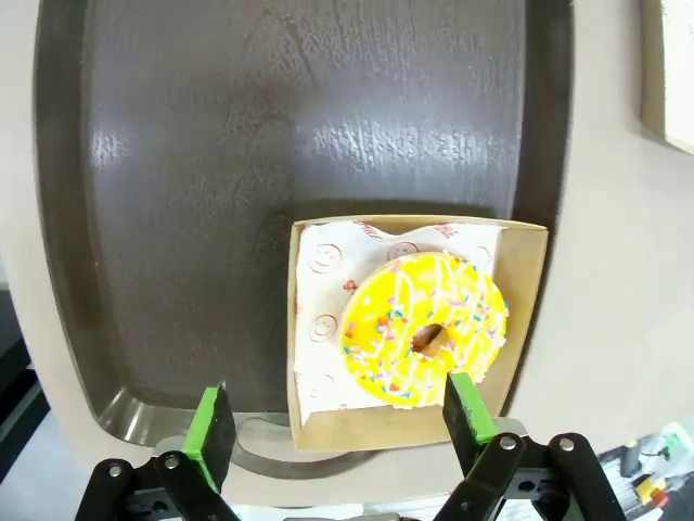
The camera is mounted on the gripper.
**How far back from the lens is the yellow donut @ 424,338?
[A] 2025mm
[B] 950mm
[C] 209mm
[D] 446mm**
C

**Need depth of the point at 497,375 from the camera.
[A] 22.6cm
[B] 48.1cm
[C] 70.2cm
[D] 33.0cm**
A

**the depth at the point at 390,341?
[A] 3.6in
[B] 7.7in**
B

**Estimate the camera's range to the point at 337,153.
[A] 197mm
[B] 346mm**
A

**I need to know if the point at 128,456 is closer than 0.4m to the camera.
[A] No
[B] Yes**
B

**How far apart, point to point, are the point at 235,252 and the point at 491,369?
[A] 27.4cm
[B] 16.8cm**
B

